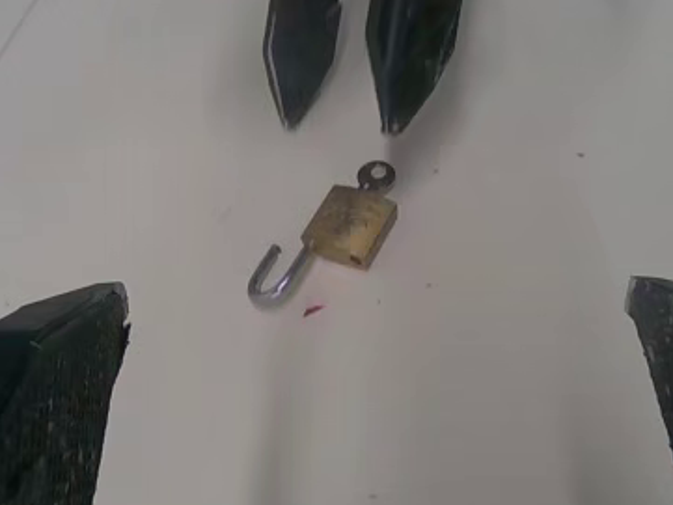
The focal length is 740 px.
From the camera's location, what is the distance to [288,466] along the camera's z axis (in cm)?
19.4

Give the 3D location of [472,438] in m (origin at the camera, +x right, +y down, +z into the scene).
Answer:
(0.033, 0.046, 0.181)

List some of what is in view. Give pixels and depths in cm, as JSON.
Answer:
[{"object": "key", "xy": [373, 179], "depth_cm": 24.1}]

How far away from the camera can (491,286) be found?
20.5 cm

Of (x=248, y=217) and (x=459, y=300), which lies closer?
(x=459, y=300)

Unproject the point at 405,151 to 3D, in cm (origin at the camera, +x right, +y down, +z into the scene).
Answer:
(2.3, -3.4, 24.5)

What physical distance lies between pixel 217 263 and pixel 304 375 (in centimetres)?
5.8

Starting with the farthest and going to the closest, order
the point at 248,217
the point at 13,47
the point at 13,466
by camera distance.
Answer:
the point at 13,47 → the point at 248,217 → the point at 13,466

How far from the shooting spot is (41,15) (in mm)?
404

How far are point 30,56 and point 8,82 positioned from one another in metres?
0.02

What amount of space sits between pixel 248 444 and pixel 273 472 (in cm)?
1.2

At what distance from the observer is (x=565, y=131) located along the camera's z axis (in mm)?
227

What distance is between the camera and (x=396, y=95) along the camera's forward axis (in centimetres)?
20.3

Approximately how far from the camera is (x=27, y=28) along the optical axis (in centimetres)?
40.0

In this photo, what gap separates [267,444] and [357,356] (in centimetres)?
3.4

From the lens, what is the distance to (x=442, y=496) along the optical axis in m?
0.17

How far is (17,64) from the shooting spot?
14.93 inches

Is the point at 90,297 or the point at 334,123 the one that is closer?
the point at 90,297
